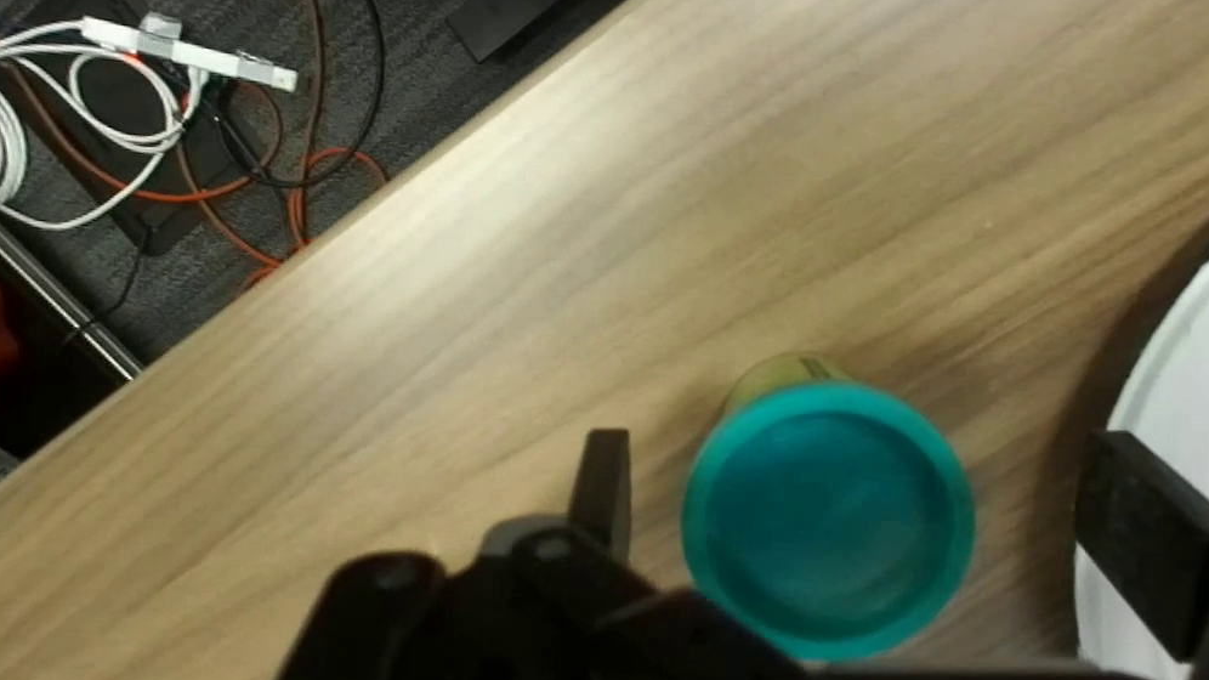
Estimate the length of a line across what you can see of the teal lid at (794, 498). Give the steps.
True span ≈ 5.2 cm
Edges: (702, 445), (956, 592)
Span in the image = √((956 − 702)² + (592 − 445)²) = 293 px
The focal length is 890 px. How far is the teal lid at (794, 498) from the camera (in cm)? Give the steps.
Depth = focal length × true span / span in the image = 890 × 5.2 / 293 = 15.8 cm
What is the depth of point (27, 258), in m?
1.242
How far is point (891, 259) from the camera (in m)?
0.198
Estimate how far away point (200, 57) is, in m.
1.204
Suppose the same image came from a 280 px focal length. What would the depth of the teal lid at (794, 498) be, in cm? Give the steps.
Depth = focal length × true span / span in the image = 280 × 5.2 / 293 = 5.0 cm
